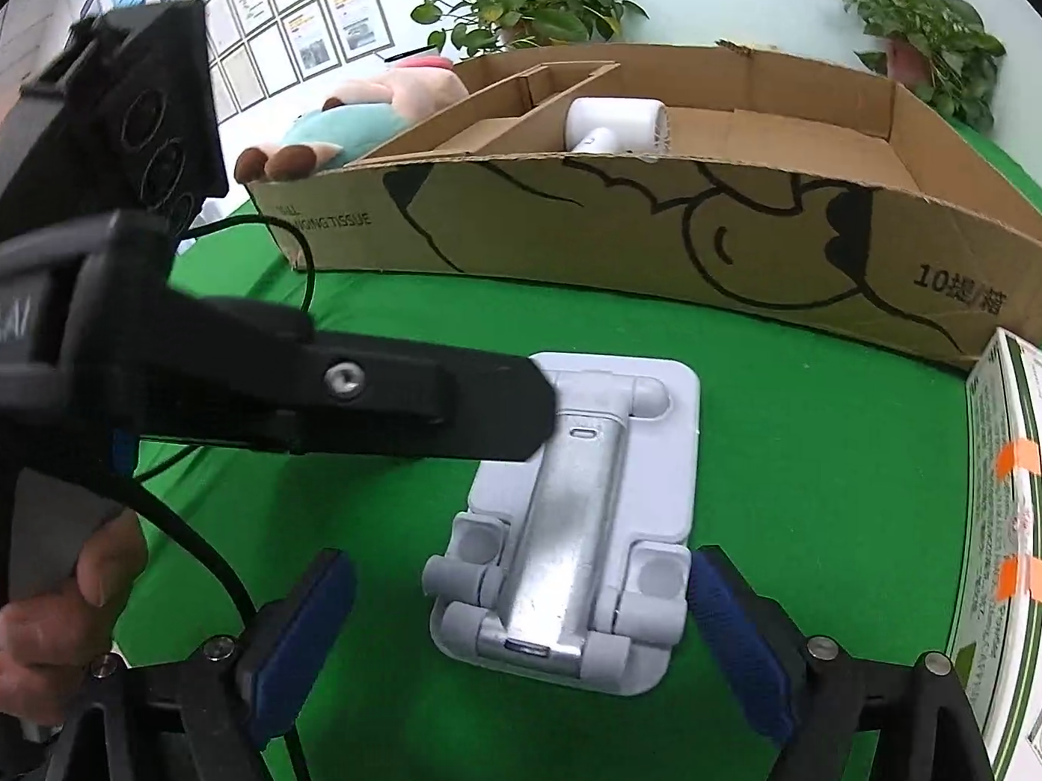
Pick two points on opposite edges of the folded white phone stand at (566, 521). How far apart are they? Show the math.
Actual size ≈ 7.0 cm
Endpoints: (458, 513), (689, 531)
Size in pixels = √((689 − 458)² + (531 − 513)²) = 232 px
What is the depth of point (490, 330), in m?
0.210
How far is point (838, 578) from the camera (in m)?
0.115
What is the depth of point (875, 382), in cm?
15.5
